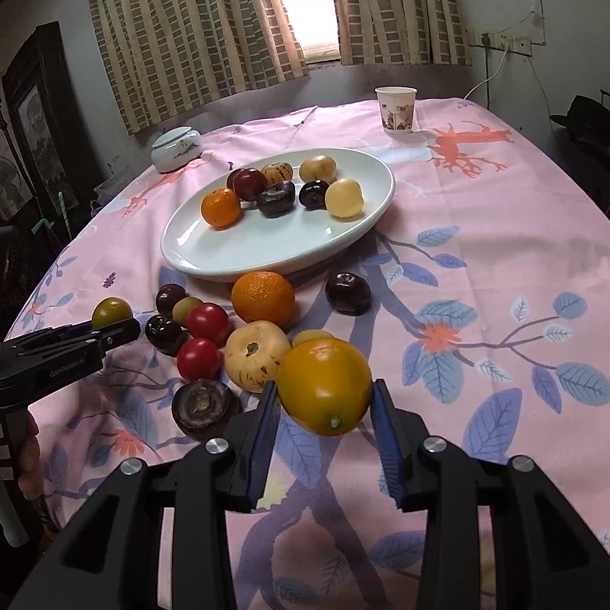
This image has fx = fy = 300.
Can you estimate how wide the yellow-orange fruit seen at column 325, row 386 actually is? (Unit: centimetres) 3.9 centimetres
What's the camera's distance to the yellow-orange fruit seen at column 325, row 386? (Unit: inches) 4.0 inches
